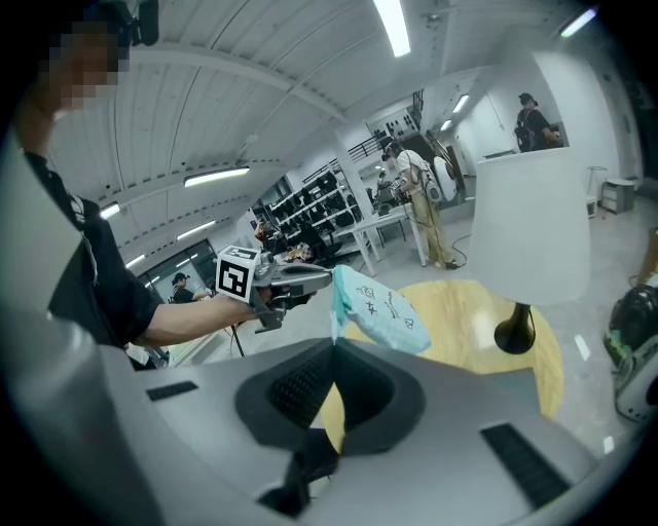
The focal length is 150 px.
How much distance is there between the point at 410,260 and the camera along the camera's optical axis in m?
2.229

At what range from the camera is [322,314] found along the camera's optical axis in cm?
207.1

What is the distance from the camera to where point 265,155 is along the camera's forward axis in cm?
299.3

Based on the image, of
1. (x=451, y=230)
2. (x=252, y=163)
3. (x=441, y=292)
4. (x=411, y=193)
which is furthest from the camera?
(x=252, y=163)

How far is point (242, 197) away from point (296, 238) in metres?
2.772

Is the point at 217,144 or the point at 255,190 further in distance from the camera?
the point at 255,190

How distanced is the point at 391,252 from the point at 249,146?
3.395 m

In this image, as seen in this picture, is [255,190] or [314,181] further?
[255,190]

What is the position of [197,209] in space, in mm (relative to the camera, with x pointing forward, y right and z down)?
(3317, -3738, -1422)

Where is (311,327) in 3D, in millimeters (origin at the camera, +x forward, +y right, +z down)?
(1926, -307, 872)

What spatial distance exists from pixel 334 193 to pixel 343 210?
0.378m

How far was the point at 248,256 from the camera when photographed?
0.243m

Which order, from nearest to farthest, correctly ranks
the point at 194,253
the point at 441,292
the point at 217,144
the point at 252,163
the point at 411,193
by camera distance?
the point at 441,292 < the point at 411,193 < the point at 217,144 < the point at 252,163 < the point at 194,253

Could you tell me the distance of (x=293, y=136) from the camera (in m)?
2.733

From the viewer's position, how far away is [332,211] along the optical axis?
126.92 inches

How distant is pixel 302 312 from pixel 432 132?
7724 mm

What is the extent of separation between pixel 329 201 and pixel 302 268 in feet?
9.978

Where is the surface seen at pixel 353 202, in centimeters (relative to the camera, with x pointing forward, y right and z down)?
(326.6, 41.1, -127.5)

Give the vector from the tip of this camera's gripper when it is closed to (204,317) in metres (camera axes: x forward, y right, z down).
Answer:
(0.123, -0.236, 0.054)

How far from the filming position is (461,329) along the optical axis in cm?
32.3

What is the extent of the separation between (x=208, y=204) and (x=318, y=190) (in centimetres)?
321.0

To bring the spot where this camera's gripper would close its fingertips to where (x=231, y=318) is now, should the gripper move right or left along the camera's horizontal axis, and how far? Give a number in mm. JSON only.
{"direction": "left", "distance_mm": 185}

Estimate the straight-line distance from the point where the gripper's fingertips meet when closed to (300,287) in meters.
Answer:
0.153

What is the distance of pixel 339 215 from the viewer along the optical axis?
316.5 cm

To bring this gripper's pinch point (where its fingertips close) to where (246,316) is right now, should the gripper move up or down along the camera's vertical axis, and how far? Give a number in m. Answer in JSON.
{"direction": "down", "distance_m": 0.052}

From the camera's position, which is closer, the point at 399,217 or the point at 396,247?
the point at 399,217

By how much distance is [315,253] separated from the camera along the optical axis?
130.34 inches
